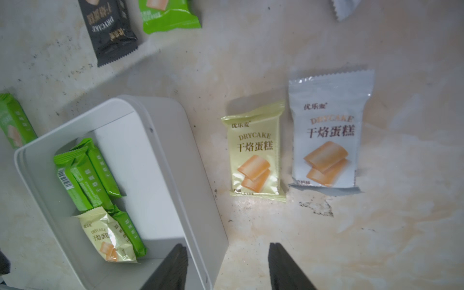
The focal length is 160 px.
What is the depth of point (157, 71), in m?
0.163
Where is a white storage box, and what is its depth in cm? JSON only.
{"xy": [157, 163], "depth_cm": 12.1}
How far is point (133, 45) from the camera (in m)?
0.153
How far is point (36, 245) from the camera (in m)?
0.352
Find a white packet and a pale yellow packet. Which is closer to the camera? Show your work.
White packet: pixel (329, 98), depth ≈ 11.8 cm
Pale yellow packet: pixel (105, 234), depth ≈ 20.0 cm
Compare the depths: 11.8 < 20.0
Closer to the camera: white packet
